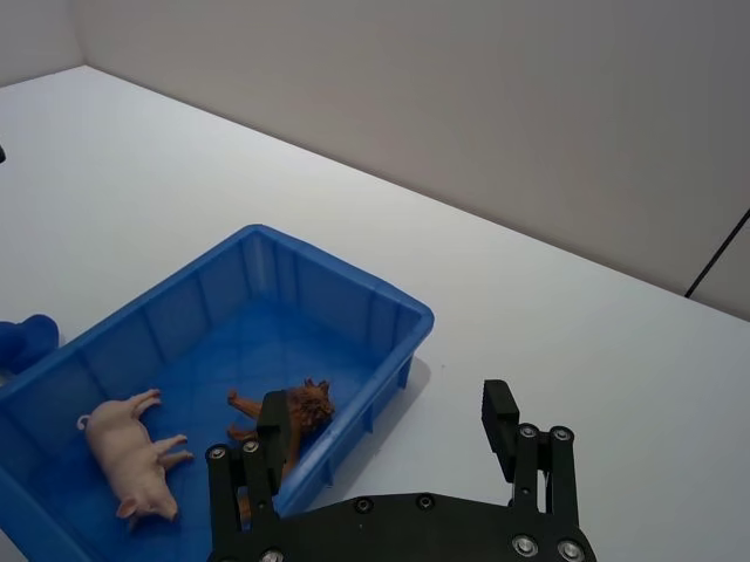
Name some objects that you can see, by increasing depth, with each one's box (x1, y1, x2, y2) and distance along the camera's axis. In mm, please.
pink toy pig: [77, 390, 193, 529], 273 mm
brown toy lion: [227, 378, 335, 522], 312 mm
blue plastic object: [0, 314, 60, 373], 339 mm
blue plastic object: [0, 226, 434, 562], 407 mm

